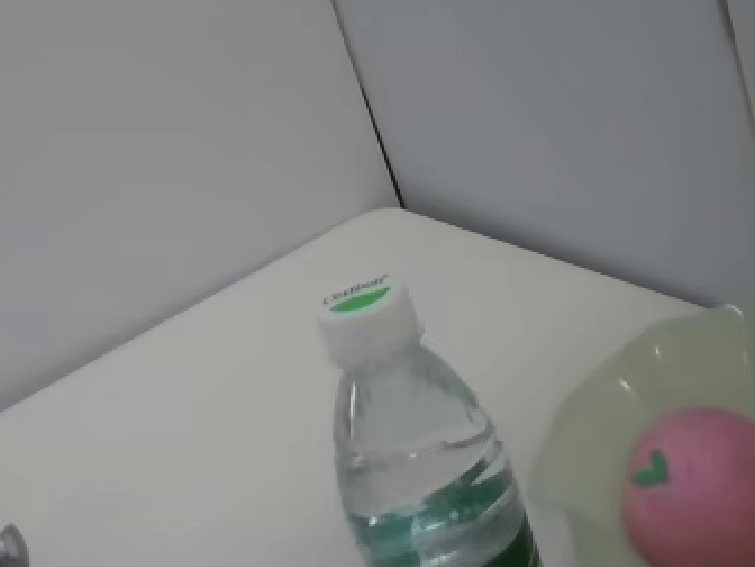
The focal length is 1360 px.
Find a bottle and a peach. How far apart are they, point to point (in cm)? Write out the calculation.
Bottle: at (441, 550), depth ≈ 45.5 cm
Peach: at (708, 491), depth ≈ 50.5 cm
Offset in the image plane ≈ 10.2 cm
Depth offset = 50.5 − 45.5 = 5.0 cm
Total distance = √(offset in the image plane² + depth offset²) = √(10.2² + 5.0²) = 11.4 cm
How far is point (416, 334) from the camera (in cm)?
44.9
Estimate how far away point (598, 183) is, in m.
0.767
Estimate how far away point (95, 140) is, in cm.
89.3
